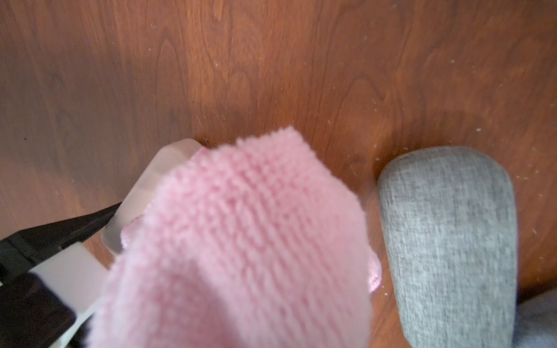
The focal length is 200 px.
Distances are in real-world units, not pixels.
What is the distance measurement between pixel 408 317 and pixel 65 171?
0.369 m

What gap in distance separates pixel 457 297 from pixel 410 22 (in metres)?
0.152

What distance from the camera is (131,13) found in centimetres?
15.1

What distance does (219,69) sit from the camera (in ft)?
0.482

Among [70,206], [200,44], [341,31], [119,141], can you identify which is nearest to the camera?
[341,31]

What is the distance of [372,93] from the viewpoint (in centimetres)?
12.6

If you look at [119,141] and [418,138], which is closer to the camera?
[418,138]

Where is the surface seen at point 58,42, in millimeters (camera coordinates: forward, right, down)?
(176, -194, -110)

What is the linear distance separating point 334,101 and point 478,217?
99 millimetres

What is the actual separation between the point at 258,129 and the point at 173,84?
7.9cm

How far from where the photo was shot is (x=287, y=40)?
0.423 ft

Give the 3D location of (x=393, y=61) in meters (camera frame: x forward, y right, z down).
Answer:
(0.118, 0.073, -0.063)

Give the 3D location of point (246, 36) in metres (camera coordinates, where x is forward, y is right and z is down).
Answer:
(0.134, -0.018, -0.088)

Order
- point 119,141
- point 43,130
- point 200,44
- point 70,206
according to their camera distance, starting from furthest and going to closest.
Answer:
point 70,206, point 43,130, point 119,141, point 200,44

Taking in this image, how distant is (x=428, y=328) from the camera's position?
0.434ft

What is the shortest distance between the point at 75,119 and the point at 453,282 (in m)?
0.340

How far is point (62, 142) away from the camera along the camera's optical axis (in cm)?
21.8

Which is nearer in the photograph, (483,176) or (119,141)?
(483,176)

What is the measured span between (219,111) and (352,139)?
0.342 feet

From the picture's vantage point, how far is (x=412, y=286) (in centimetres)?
12.5

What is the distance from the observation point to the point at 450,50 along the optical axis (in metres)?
0.109

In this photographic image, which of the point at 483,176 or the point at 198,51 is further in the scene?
the point at 198,51

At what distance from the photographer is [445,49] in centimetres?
11.0
